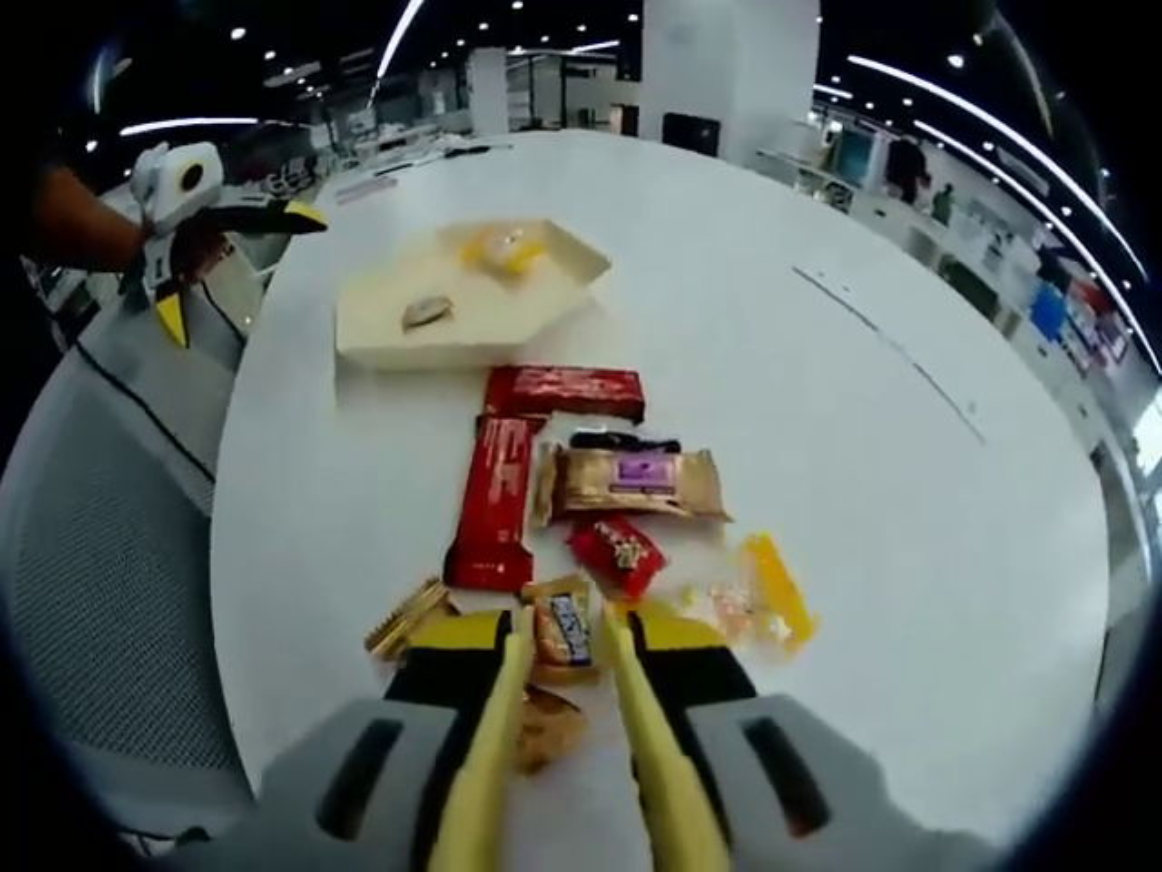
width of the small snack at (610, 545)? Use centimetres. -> I'd estimate 2.4 cm.
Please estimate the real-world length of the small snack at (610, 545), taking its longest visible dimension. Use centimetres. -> That's around 3.6 cm.
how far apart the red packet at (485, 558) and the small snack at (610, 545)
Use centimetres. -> Roughly 5.0 cm.
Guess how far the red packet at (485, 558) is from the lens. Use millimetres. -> About 144 mm from the camera.
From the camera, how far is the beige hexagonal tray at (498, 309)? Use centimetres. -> It's roughly 26.3 cm from the lens.
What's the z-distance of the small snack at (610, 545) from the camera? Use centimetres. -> Roughly 14.3 cm.
